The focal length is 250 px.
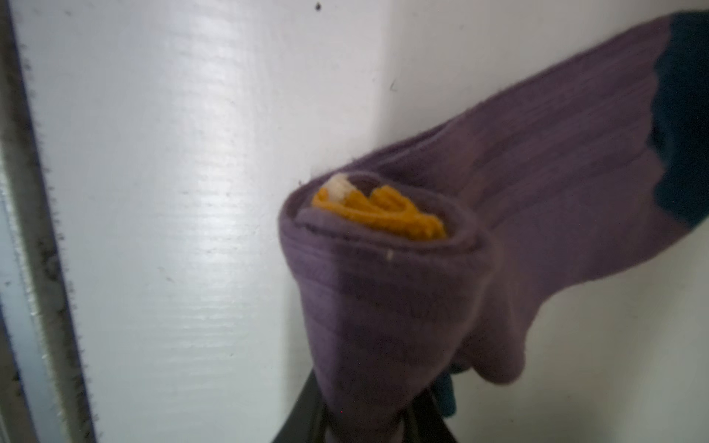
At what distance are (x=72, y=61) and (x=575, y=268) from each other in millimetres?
191

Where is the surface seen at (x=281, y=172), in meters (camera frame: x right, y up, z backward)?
(-0.026, 0.013, -0.083)

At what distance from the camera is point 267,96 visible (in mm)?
76

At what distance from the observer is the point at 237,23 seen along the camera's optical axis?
7.0 centimetres

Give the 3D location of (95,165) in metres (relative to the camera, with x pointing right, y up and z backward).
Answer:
(-0.079, 0.014, -0.074)

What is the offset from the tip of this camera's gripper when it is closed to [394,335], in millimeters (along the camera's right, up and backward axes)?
(10, 22, 32)

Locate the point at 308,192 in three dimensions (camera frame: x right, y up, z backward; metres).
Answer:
(-0.018, 0.007, -0.085)

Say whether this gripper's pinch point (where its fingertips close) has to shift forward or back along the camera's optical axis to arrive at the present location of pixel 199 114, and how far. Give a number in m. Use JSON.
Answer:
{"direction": "back", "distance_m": 0.020}

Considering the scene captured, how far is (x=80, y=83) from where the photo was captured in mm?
68

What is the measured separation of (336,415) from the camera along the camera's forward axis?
0.068 m

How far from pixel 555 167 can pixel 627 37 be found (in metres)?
0.049

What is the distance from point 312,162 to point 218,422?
0.109m

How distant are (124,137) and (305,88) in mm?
55

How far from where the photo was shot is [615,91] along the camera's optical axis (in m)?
0.097

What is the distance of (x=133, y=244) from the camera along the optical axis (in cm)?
8.1

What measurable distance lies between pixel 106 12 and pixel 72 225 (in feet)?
0.191

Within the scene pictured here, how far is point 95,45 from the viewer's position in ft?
0.219

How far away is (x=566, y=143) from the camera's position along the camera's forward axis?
0.321 feet

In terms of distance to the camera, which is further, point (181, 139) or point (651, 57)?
point (651, 57)

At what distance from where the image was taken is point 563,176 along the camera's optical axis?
0.330ft

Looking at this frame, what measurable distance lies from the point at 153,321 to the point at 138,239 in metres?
0.029

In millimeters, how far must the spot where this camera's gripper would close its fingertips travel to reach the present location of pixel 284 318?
31

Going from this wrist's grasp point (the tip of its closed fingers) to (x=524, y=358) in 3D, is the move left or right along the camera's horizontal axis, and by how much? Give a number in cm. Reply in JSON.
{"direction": "right", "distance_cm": 8.0}
